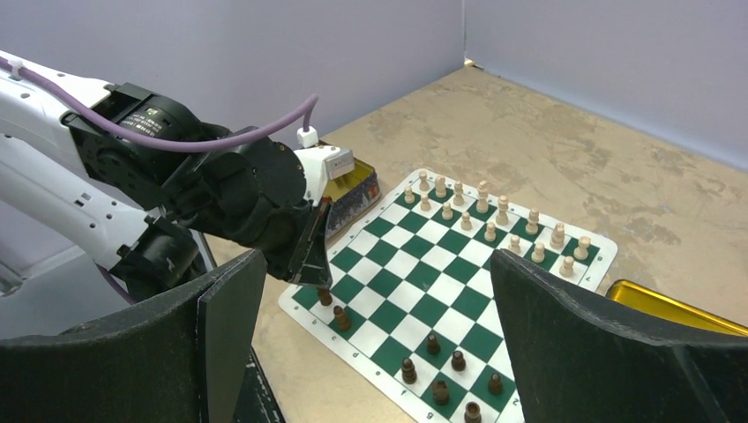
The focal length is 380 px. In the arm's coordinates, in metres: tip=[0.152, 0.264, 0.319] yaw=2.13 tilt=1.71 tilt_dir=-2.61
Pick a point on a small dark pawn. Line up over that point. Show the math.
Small dark pawn: at (458, 359)
Where the gripper would land: below the picture
Gap right in the picture ≈ 0.034 m
Gap up in the picture ≈ 0.097 m
Picture right, in the arm's axes = (cos(yaw), sin(yaw)) = (cos(2.13), sin(2.13)) = (-0.531, 0.848)
Picture up, in the arm's axes = (-sin(yaw), cos(yaw)) = (-0.848, -0.531)
Move = gap right × picture right + gap up × picture up = 0.034 × (-0.531, 0.848) + 0.097 × (-0.848, -0.531) = (-0.100, -0.023) m
New position = tip + move = (0.152, 0.264) + (-0.100, -0.023) = (0.052, 0.241) m
Distance to move = √((-0.100)² + (-0.023)²) = 0.103 m
Already lined up (within 0.02 m)? 0.103 ≥ 0.02, so no
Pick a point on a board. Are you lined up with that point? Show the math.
Board: at (411, 290)
Where the gripper would land: below the picture
Gap right in the picture ≈ -0.013 m
Gap up in the picture ≈ 0.205 m
Picture right, in the arm's axes = (cos(yaw), sin(yaw)) = (cos(2.13), sin(2.13)) = (-0.531, 0.848)
Picture up, in the arm's axes = (-sin(yaw), cos(yaw)) = (-0.848, -0.531)
Move = gap right × picture right + gap up × picture up = -0.013 × (-0.531, 0.848) + 0.205 × (-0.848, -0.531) = (-0.167, -0.120) m
New position = tip + move = (0.152, 0.264) + (-0.167, -0.120) = (-0.015, 0.144) m
Distance to move = √((-0.167)² + (-0.120)²) = 0.206 m
Lined up (within 0.02 m)? 0.206 ≥ 0.02, so no
